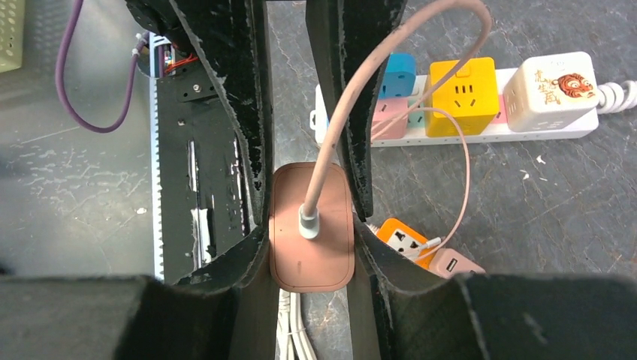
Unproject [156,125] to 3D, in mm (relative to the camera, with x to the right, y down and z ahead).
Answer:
(-230, -80, 463)

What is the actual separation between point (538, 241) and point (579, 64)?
179 mm

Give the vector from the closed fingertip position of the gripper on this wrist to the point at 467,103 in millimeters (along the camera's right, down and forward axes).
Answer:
(143, -90, 153)

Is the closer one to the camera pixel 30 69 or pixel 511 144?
pixel 511 144

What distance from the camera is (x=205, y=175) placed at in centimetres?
43.4

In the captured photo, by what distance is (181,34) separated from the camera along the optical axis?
422 mm

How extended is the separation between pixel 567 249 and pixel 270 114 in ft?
1.268

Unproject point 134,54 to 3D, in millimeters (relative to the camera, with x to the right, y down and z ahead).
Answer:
(-277, -193, 488)

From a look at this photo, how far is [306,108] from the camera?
0.429m

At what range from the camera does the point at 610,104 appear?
338mm

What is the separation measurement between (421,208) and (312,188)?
1.011 ft

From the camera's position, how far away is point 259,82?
79 mm

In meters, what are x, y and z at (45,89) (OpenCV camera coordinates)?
(-0.436, -0.147, 0.516)

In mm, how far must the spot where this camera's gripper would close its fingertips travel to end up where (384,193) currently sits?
252

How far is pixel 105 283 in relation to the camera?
34 millimetres

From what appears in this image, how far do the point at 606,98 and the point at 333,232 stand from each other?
0.392m

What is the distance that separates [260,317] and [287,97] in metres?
0.393

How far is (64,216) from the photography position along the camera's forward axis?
46.0 cm

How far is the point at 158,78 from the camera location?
0.480m

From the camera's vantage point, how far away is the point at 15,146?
0.502m

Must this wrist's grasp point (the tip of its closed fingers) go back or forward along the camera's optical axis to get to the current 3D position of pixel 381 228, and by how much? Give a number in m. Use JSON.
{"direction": "forward", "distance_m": 0.201}

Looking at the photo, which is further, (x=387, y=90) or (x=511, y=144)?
(x=511, y=144)

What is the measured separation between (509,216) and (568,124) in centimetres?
10.9

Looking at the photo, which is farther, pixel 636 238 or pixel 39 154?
pixel 39 154

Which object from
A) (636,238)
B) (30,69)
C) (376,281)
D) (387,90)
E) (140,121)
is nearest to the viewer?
(376,281)

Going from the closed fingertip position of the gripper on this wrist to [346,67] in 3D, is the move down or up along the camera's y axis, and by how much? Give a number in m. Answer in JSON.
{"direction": "up", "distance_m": 0.044}

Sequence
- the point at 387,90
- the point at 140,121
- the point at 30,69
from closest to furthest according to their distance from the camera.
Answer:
the point at 387,90 < the point at 140,121 < the point at 30,69
